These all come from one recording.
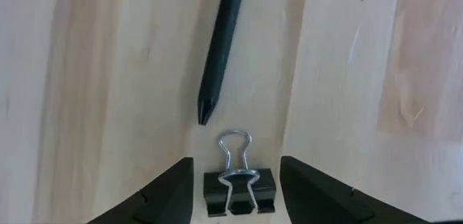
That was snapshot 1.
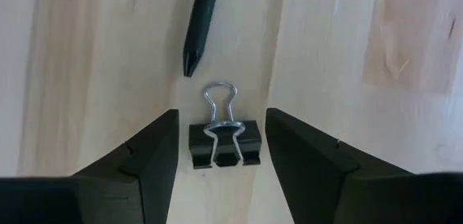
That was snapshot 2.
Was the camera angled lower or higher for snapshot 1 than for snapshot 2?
higher
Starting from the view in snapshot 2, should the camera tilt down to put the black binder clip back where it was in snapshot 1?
no
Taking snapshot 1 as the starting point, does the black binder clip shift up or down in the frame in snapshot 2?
up
